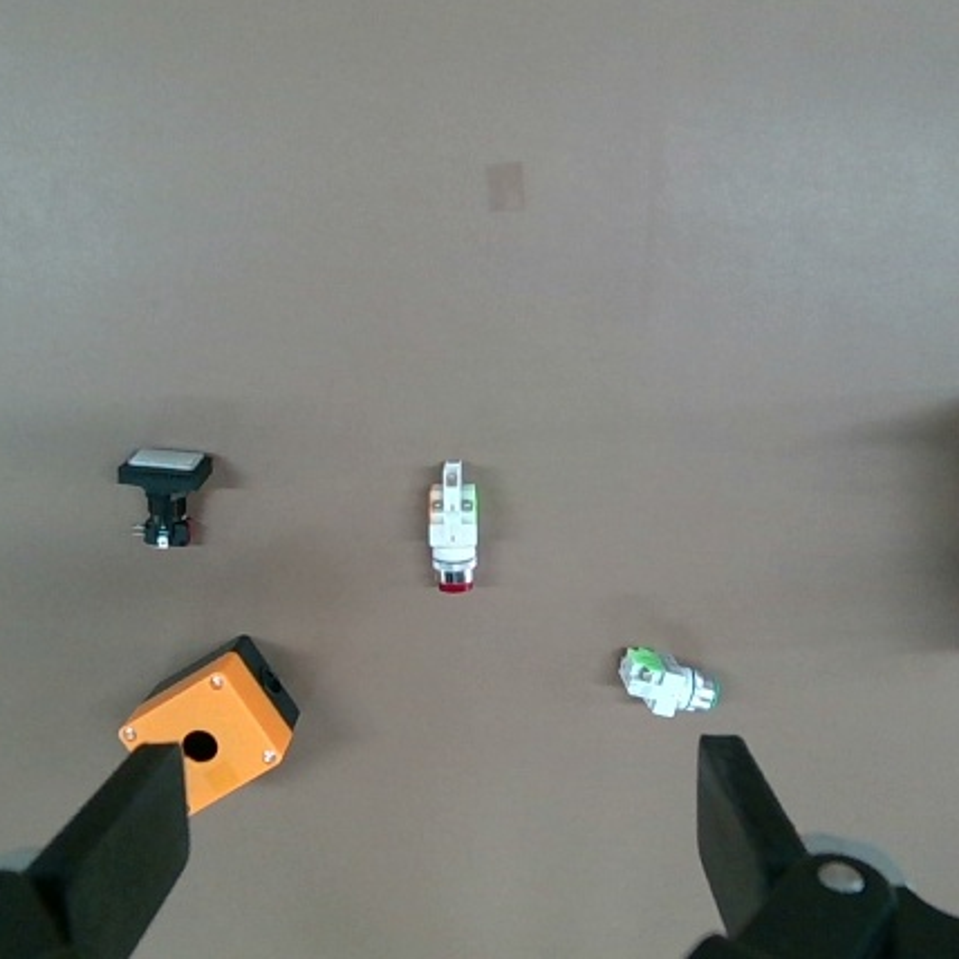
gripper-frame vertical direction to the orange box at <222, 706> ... down
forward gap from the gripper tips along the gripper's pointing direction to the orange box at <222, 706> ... 35 cm
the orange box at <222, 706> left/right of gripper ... left
